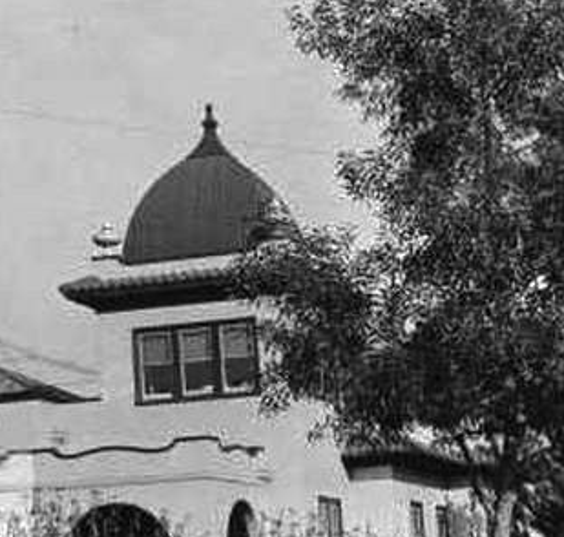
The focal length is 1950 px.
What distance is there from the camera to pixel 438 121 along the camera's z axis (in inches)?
548

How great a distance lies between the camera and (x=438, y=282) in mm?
13719

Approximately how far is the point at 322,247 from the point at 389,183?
2.22 ft

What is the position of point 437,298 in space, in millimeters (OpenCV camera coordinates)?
(1093, 213, 13754)

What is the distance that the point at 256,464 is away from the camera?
34270 millimetres

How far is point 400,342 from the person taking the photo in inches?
541

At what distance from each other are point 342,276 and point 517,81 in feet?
6.06

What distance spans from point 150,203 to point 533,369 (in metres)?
25.1

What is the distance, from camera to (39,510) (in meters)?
32.2

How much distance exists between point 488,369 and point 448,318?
1.46ft

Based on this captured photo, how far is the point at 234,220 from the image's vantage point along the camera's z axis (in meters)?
36.7

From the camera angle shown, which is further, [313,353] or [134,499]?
[134,499]

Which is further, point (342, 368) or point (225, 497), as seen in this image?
point (225, 497)

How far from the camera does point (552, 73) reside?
13.8m

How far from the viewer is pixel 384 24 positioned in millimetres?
13864

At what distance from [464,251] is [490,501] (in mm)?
2138

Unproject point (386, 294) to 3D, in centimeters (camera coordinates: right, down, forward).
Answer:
(74, 19, 1392)

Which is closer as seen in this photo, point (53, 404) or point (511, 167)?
point (511, 167)

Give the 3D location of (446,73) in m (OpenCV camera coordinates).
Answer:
(1.15, -1.36, 13.77)

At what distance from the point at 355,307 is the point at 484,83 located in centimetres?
182

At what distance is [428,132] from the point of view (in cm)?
1404
